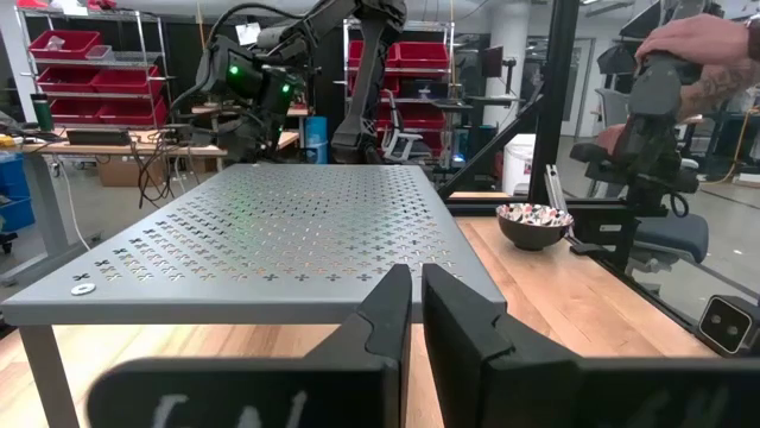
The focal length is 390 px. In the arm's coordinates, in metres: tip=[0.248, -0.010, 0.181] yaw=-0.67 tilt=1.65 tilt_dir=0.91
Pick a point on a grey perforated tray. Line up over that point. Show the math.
Grey perforated tray: pixel (270, 249)
Spot straight below the gripper: below the image
Offset right in the image ~ -0.078 m
Offset up in the image ~ 0.119 m
Image right, in the arm's axes = (cos(yaw), sin(yaw)) = (cos(-0.67), sin(-0.67)) = (0.784, -0.621)
Image up, in the arm's axes = (-sin(yaw), cos(yaw)) = (0.621, 0.784)
Move = offset right * image right + offset up * image up = -0.078 * (0.784, -0.621) + 0.119 * (0.621, 0.784) = (0.013, 0.142) m
New position = tip + move = (0.248, -0.010) + (0.013, 0.142) = (0.261, 0.132) m
Length of the move = sqrt(0.013**2 + 0.142**2) = 0.143 m
Lined up to begin with (within 0.02 m)? 0.143 >= 0.02, so no
